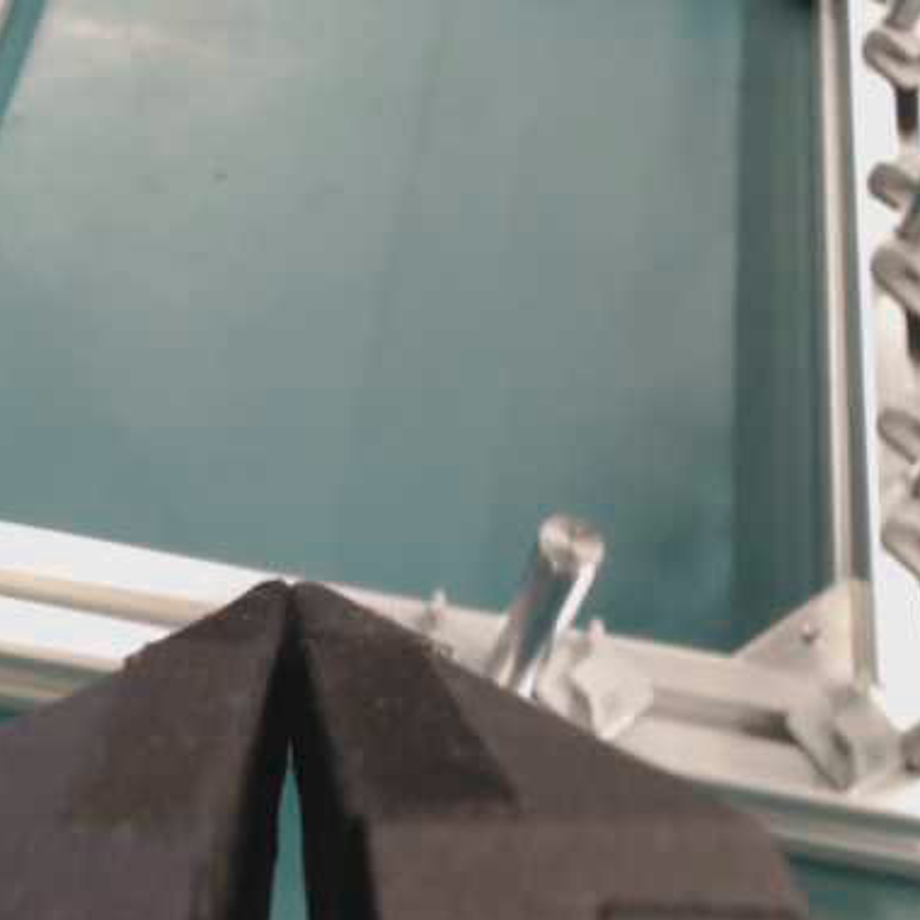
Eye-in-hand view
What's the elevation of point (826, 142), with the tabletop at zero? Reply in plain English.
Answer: Its height is 1.7 centimetres.
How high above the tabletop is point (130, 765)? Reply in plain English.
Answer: Its height is 23.9 centimetres.
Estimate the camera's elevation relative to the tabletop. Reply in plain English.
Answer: The camera is at 31.3 centimetres.
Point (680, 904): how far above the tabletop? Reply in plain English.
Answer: Its height is 25.2 centimetres.
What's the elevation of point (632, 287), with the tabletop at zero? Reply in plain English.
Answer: Its height is 0.0 centimetres.
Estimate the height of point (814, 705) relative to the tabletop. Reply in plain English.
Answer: It's 3.0 centimetres up.
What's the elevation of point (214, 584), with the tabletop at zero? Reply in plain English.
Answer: Its height is 2.5 centimetres.
